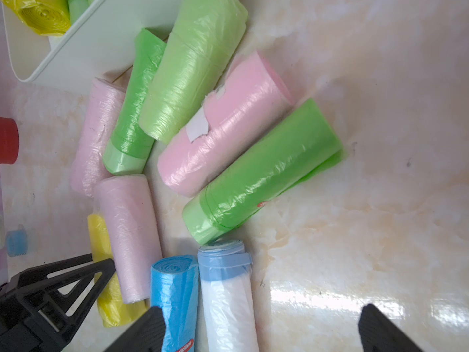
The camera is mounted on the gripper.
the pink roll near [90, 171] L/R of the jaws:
left
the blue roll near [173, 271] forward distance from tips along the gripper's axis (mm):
108
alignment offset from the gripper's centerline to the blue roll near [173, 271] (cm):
left: 8.8, down: 8.4
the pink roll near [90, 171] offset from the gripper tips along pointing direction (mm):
189
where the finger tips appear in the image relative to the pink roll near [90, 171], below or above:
below
